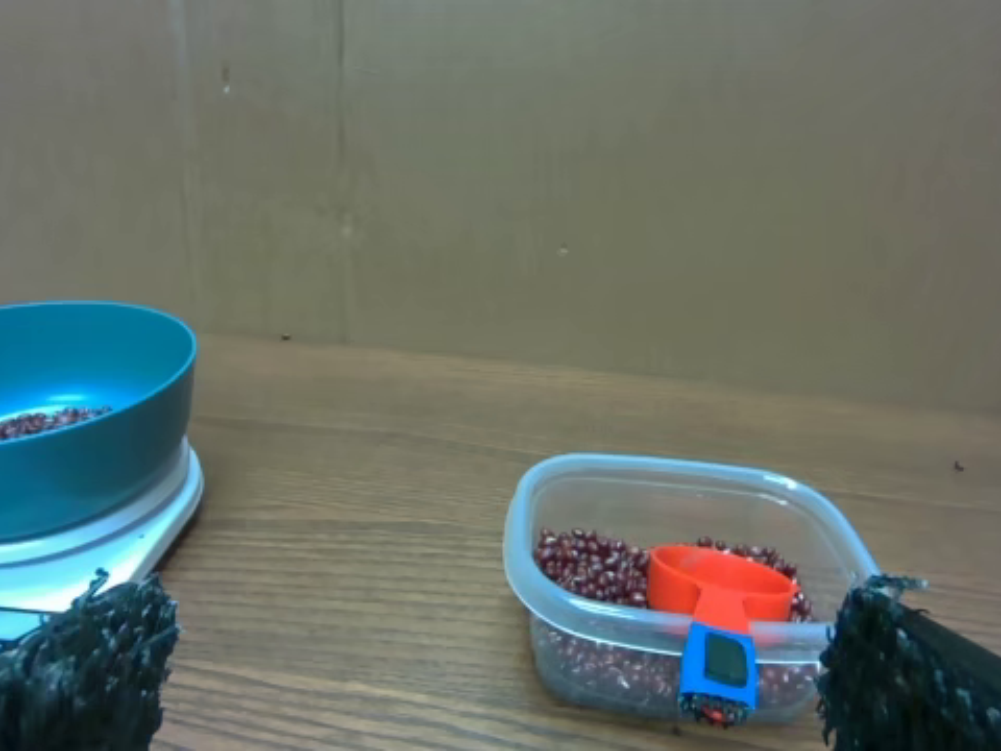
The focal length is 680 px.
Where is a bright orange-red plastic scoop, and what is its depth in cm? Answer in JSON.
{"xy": [695, 585], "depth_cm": 27.8}
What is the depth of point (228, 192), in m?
0.59
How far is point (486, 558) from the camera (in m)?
0.38
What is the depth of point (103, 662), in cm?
7.9
